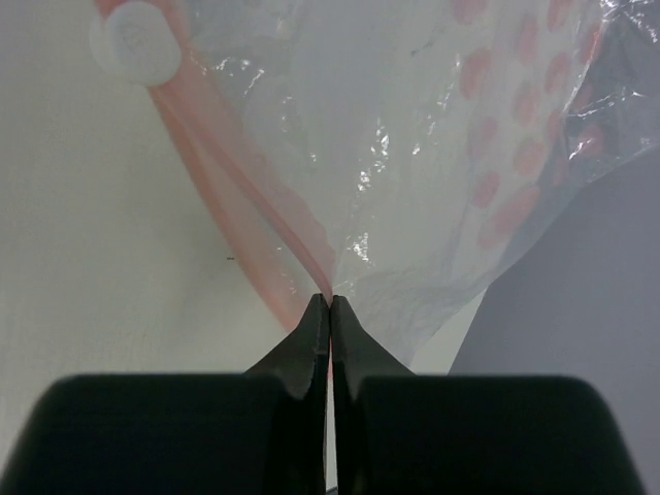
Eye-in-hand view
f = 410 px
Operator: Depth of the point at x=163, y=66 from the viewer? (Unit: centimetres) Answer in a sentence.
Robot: From where the picture was taken, the point at x=163, y=66 is about 11.9 centimetres away.
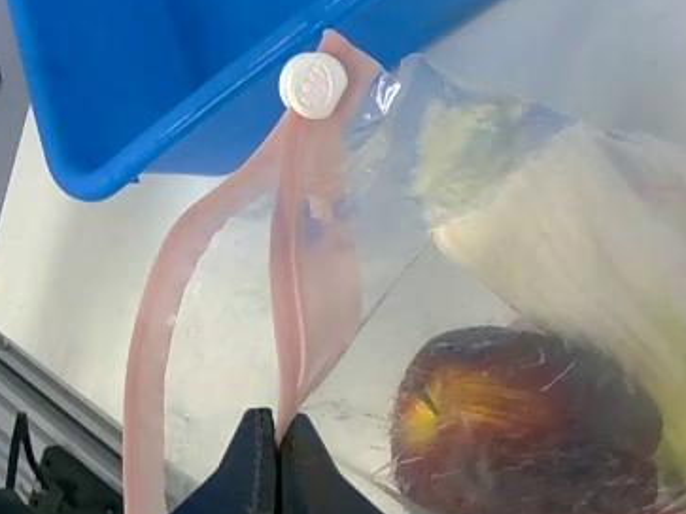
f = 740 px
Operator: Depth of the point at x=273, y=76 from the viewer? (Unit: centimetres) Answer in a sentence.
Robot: From where the picture was taken, the point at x=273, y=76 is about 38.8 centimetres away.
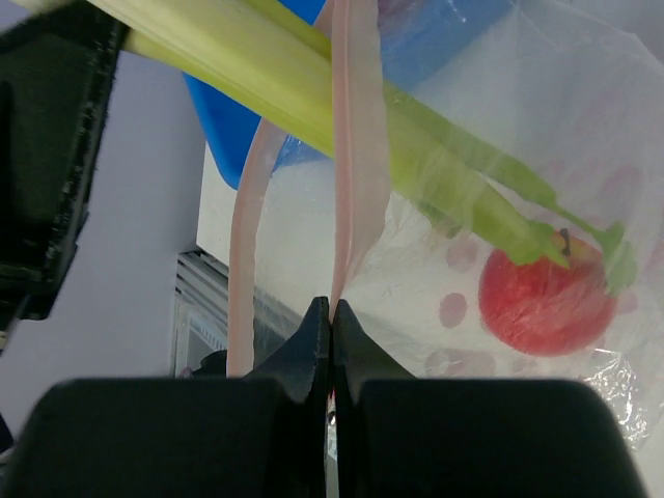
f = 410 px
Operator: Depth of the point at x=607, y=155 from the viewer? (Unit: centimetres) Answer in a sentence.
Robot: From where the picture was taken, the point at x=607, y=155 is about 29.7 centimetres away.
